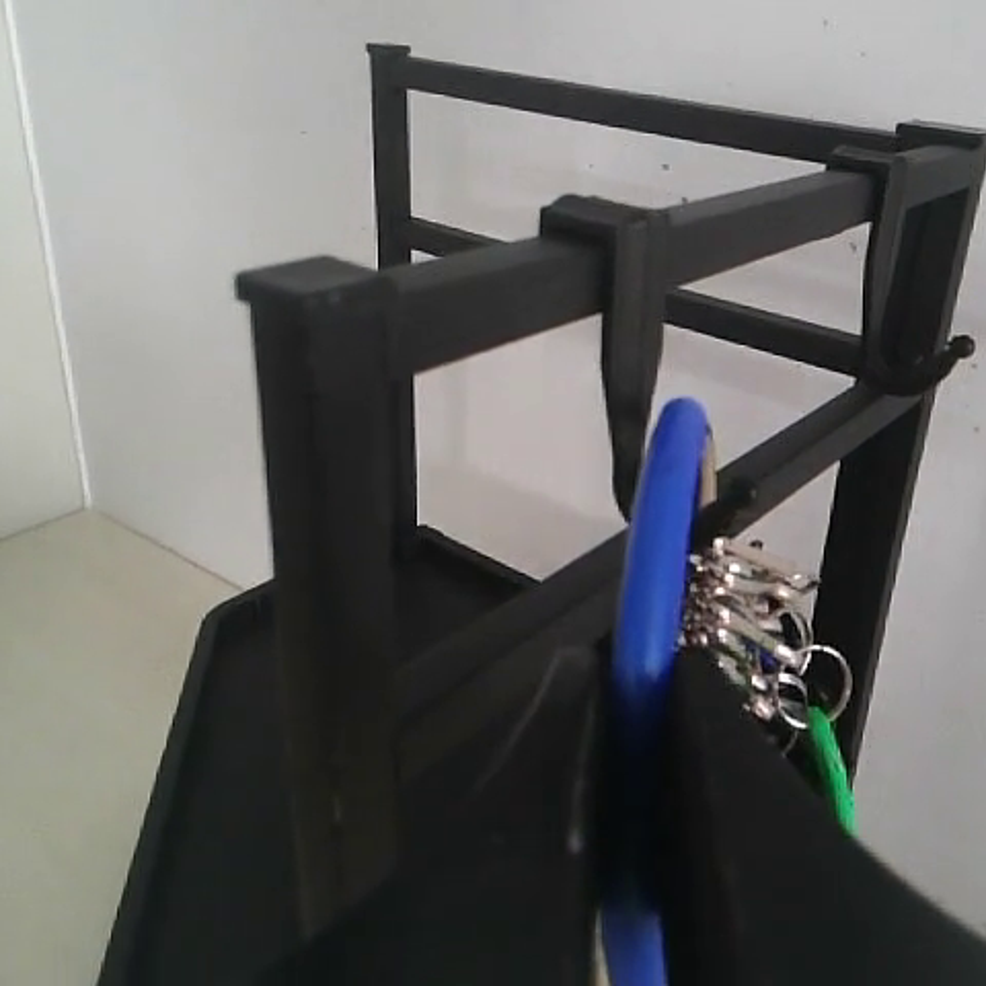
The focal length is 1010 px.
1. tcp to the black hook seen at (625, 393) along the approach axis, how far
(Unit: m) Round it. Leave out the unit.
0.04
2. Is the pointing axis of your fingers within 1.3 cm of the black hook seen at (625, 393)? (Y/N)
N
